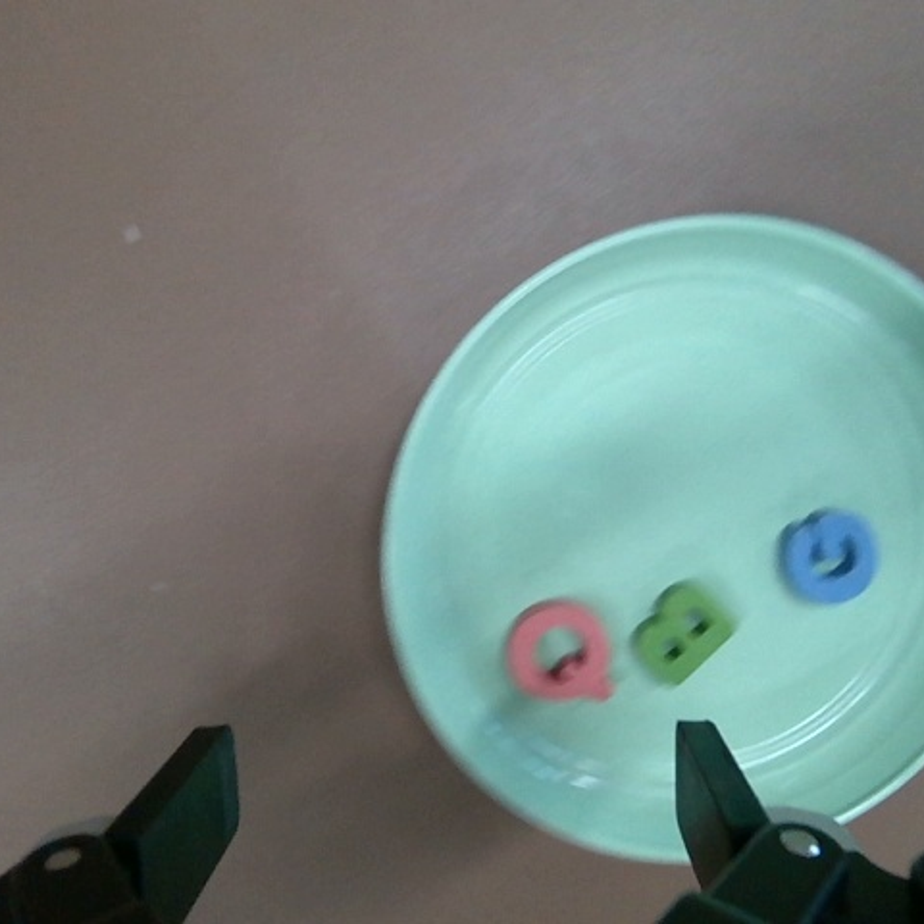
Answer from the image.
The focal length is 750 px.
Query: what's the forward distance to the plate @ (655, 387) from the fingertips along the tool axis
I need it in millimetres. Answer in JSON.
Result: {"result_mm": 84}
Query: Say the move that gets the fingers lined up with the plate. I need it in millimetres. Answer in JSON. Count left and down as positive.
Result: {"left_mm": -60, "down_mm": -75}
